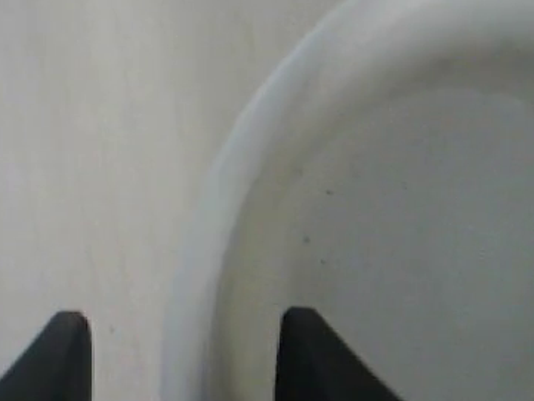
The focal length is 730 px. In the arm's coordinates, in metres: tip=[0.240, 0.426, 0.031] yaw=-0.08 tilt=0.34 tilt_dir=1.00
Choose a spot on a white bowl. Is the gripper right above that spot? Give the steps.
White bowl: pixel (431, 243)
Where the gripper would land: (162, 317)
Offset right in the image ≈ 0.056 m
Offset up in the image ≈ 0.015 m
Image right, in the arm's axes = (cos(yaw), sin(yaw)) = (cos(-0.08), sin(-0.08)) = (0.997, -0.080)
Image up, in the arm's axes = (-sin(yaw), cos(yaw)) = (0.080, 0.997)
Move = offset right × image right + offset up × image up = 0.056 × (0.997, -0.080) + 0.015 × (0.080, 0.997) = (0.057, 0.010) m
Goal = tip + move = (0.240, 0.426) + (0.057, 0.010) = (0.297, 0.436) m
Length of the move = √(0.057² + 0.010²) = 0.058 m
Lined up (within 0.02 m)? 0.058 ≥ 0.02, so no
